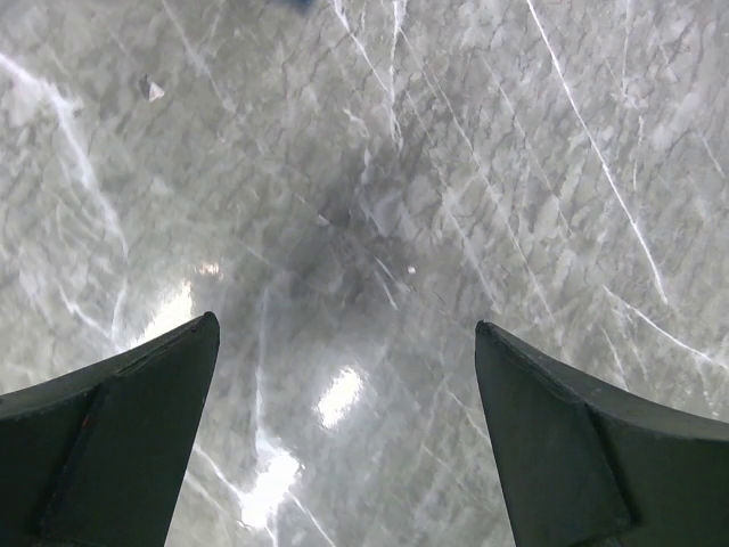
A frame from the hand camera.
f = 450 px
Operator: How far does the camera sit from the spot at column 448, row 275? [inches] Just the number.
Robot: 10.0
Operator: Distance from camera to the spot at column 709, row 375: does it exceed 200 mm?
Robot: Yes
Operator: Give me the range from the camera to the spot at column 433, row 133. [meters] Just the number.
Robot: 0.249
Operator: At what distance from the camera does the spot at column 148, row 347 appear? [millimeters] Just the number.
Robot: 114
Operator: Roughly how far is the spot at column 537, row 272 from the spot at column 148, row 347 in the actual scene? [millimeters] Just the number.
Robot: 221
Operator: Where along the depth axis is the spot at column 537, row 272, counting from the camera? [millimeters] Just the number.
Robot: 266
